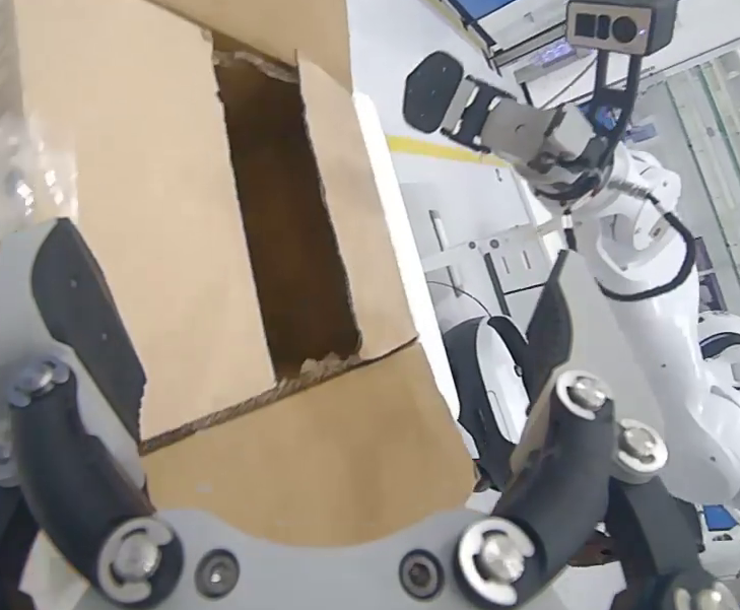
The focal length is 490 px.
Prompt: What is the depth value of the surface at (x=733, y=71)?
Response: 629.9 centimetres

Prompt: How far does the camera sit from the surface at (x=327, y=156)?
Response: 35.5 centimetres

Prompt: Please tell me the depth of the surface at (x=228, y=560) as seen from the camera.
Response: 6.8 centimetres

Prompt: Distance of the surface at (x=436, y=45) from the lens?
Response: 371.3 centimetres

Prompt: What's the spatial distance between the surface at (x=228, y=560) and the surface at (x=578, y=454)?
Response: 5.5 centimetres

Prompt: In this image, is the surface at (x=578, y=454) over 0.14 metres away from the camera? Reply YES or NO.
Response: NO

